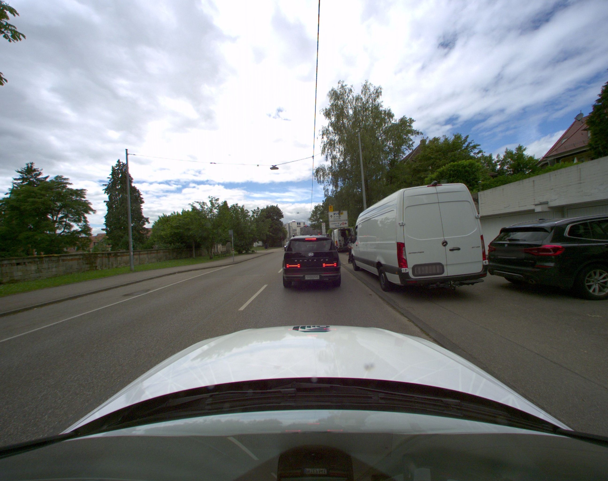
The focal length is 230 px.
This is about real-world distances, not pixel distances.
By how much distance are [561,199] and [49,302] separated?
59.6 ft

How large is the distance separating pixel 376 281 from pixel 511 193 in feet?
27.0

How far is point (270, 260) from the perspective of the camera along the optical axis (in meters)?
19.2

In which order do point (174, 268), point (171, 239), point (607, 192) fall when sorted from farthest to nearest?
point (171, 239) → point (174, 268) → point (607, 192)

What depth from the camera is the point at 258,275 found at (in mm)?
10335

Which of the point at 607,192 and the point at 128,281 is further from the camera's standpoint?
the point at 128,281

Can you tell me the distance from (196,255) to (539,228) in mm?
35541

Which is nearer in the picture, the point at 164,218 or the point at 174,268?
the point at 174,268

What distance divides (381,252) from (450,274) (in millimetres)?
1777

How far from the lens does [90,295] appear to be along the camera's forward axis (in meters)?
8.67

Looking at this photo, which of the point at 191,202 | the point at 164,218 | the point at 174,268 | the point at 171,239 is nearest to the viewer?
the point at 174,268

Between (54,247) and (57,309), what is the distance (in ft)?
149

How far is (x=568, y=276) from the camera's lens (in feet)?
14.7

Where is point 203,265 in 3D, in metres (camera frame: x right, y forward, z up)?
(-8.75, 18.92, -2.13)

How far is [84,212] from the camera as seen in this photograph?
4095cm

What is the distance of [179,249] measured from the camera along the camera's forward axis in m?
28.2

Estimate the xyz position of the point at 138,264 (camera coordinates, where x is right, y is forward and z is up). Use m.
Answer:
(-15.41, 20.65, -2.25)

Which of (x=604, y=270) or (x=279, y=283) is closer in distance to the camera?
(x=604, y=270)

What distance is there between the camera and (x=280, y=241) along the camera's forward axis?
7753 centimetres

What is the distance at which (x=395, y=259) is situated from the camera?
5.34m

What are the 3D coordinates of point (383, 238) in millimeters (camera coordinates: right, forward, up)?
(2019, 6121, 7)

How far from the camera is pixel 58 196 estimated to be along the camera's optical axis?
122ft

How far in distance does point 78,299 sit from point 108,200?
1940 inches
